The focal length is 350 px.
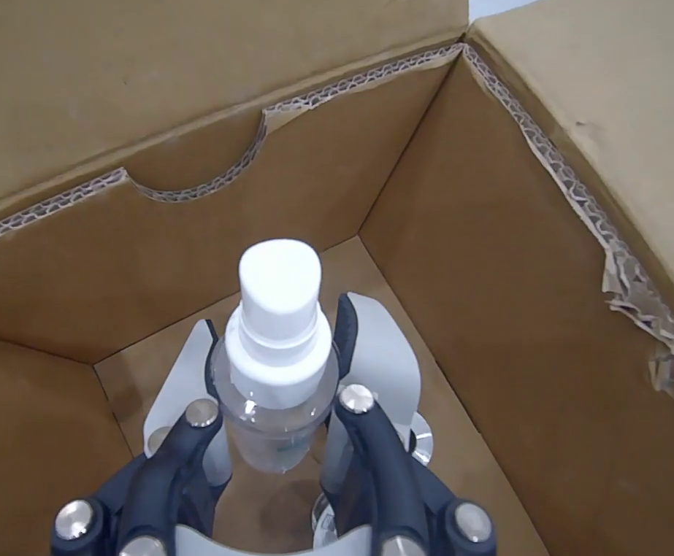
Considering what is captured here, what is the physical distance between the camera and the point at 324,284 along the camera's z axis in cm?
26.0

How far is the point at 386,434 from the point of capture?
7.8 cm

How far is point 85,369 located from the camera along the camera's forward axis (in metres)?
0.20

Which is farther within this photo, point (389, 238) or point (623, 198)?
point (389, 238)

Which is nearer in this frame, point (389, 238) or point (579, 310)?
point (579, 310)

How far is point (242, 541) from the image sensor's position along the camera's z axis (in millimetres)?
199

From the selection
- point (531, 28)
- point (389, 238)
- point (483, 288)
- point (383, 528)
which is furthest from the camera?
point (389, 238)

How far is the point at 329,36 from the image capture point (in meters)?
0.12

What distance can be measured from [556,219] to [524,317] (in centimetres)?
5.3

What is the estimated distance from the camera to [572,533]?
0.21m

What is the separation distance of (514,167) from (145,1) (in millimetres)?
138

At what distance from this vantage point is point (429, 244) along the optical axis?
0.703 feet

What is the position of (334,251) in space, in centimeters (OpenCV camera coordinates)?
(-0.4, -1.7, 27.1)

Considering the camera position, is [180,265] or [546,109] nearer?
[546,109]

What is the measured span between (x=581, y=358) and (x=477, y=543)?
12.8 centimetres

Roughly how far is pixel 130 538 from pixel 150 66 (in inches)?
4.53

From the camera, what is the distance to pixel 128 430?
203mm

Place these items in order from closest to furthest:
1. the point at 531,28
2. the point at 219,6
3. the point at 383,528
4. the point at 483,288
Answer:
the point at 383,528
the point at 219,6
the point at 531,28
the point at 483,288

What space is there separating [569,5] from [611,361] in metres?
0.15

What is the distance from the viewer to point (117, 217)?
118mm

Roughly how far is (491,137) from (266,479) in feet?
0.73

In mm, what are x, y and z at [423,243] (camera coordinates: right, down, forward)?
(49, -18, 219)

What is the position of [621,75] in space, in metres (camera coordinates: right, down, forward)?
(0.111, -0.079, 0.148)
